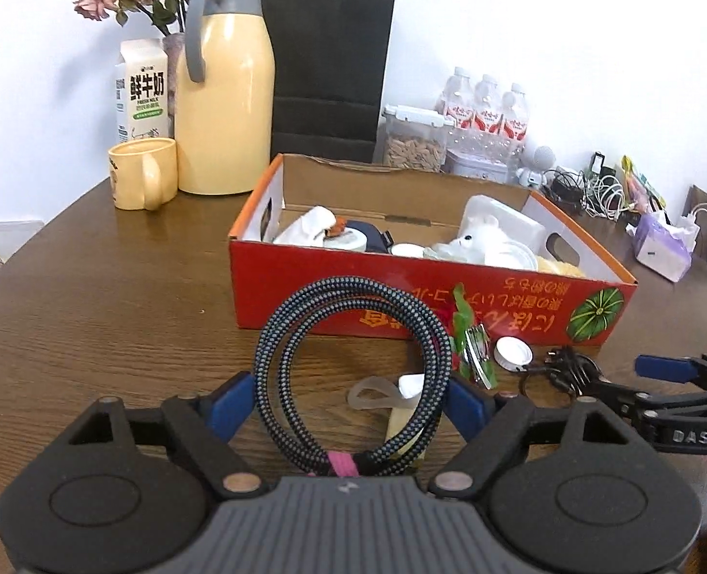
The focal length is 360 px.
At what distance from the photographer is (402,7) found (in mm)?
522

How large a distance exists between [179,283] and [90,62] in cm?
64.9

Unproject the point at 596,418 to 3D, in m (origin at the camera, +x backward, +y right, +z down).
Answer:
(-0.077, 0.066, 0.036)

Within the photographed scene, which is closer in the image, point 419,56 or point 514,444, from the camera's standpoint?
point 514,444

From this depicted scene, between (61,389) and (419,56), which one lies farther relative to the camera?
(419,56)

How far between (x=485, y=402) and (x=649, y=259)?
1.948 ft

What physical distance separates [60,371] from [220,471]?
8.34 inches

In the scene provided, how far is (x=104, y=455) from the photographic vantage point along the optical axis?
5.6cm

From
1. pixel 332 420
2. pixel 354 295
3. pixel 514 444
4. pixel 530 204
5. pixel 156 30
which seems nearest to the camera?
pixel 514 444

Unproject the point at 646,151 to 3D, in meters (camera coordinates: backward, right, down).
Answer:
(-0.680, 0.787, -0.365)

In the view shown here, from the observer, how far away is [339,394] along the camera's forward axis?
0.211m

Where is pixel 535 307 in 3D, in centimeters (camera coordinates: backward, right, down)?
(-24.3, 13.5, 1.5)

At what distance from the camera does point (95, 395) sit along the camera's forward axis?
0.175 metres

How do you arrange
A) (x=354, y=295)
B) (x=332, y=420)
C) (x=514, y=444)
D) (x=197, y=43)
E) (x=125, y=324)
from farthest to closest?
(x=197, y=43) > (x=125, y=324) > (x=332, y=420) > (x=354, y=295) > (x=514, y=444)

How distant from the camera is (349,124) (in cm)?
54.4

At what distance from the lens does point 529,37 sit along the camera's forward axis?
0.549 m

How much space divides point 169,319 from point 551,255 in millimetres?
388

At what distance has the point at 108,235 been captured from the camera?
338 mm

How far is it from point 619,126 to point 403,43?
0.576 m

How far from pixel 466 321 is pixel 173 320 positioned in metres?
0.206

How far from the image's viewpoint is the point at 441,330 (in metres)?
0.144

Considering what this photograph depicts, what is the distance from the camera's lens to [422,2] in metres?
0.516

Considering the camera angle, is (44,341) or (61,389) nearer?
(61,389)
